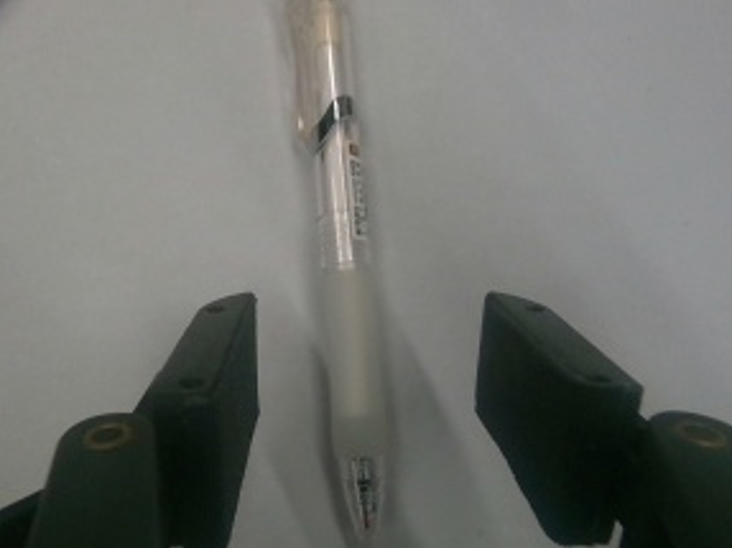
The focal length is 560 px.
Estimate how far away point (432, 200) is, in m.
0.132
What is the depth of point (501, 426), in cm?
8.8
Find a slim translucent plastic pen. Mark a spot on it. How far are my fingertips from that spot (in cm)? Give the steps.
Where the fingertips would meet: at (354, 343), depth ≈ 11.2 cm
Slim translucent plastic pen: at (312, 21), depth ≈ 14.0 cm
Forward = object depth - fingertip depth = 14.0 - 11.2 = 2.8 cm
Right of the fingertips ≈ -0.8 cm
Down from the fingertips ≈ -8.0 cm
Total distance = √(forward² + right² + down²) = √(2.8² + (-0.8)² + (-8.0)²) = 8.5 cm
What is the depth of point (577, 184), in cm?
13.4
